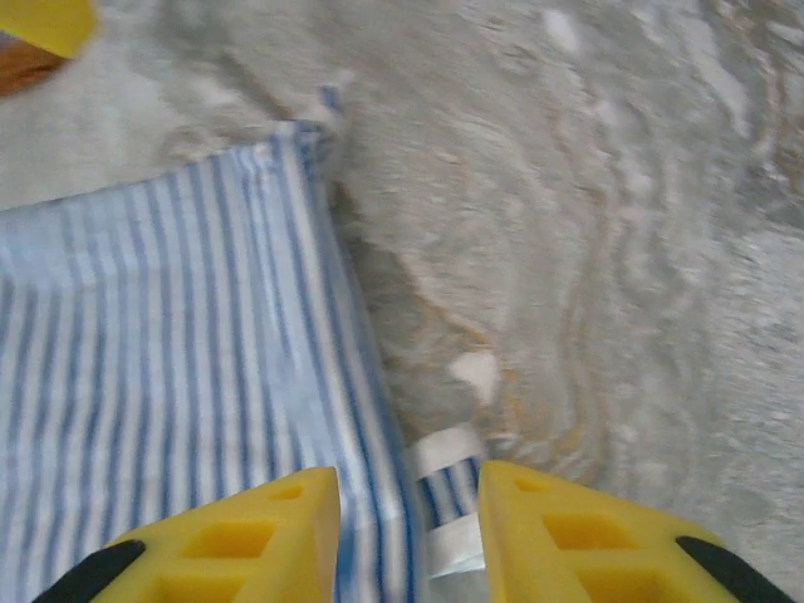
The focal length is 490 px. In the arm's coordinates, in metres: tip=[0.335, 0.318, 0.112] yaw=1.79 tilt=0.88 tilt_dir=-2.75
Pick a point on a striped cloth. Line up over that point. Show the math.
Striped cloth: at (189, 357)
Going straight down, the gripper lands at: (459, 501)
Offset right in the image: about -0.102 m
Offset up in the image: about 0.056 m
Image right, in the arm's axes = (cos(yaw), sin(yaw)) = (cos(1.79), sin(1.79)) = (-0.217, 0.976)
Image up, in the arm's axes = (-sin(yaw), cos(yaw)) = (-0.976, -0.217)
Move = offset right * image right + offset up * image up = -0.102 * (-0.217, 0.976) + 0.056 * (-0.976, -0.217) = (-0.033, -0.112) m
Target = tip + move = (0.335, 0.318) + (-0.033, -0.112) = (0.302, 0.206) m
Distance to move = sqrt((-0.033)^2 + (-0.112)^2) = 0.117 m
Already lined up (within 0.02 m)? 0.117 >= 0.02, so no
